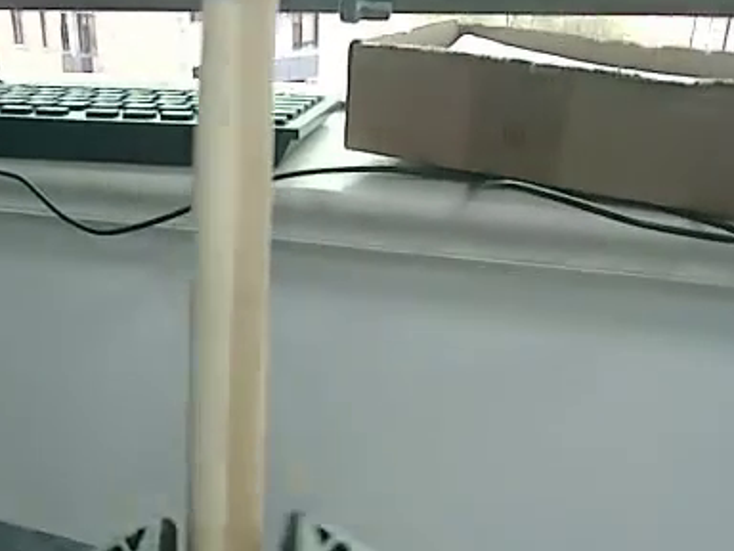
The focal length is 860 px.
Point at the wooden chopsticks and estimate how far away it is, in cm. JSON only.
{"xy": [230, 257], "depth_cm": 11.7}
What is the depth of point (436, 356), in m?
0.460
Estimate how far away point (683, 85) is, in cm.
35.6
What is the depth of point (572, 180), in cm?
39.5
